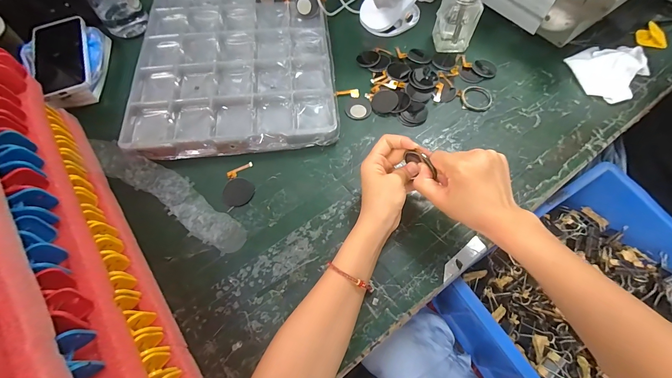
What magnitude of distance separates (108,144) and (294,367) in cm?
35.3

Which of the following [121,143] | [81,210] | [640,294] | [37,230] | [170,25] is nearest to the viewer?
[37,230]

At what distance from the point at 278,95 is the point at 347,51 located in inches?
6.19

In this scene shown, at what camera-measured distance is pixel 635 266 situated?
0.458 meters

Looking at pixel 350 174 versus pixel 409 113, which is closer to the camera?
pixel 350 174

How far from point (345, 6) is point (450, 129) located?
32.2cm

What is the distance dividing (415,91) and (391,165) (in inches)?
7.08

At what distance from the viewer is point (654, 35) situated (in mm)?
514

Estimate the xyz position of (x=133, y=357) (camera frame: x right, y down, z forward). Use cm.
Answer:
(-17.2, 14.3, 25.6)

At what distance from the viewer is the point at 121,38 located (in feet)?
1.900

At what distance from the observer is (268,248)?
37.8 centimetres

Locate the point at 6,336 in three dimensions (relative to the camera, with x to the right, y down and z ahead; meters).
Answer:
(-0.214, 0.096, 0.195)

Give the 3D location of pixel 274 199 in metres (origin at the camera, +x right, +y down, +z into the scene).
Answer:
(-0.083, 0.014, 0.407)

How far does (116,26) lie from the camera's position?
1.814ft

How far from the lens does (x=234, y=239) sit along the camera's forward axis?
38.4 cm

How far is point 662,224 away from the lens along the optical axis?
461 millimetres

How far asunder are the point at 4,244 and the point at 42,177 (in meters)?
0.112

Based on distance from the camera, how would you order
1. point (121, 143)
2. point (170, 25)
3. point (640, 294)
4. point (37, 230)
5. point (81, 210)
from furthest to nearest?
point (170, 25) > point (640, 294) > point (121, 143) > point (81, 210) > point (37, 230)

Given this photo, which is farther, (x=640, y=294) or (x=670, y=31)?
(x=670, y=31)

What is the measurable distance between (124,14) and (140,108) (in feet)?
0.787

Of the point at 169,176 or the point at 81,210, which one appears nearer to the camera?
the point at 81,210

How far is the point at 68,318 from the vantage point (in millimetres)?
231

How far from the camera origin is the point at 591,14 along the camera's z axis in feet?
1.409
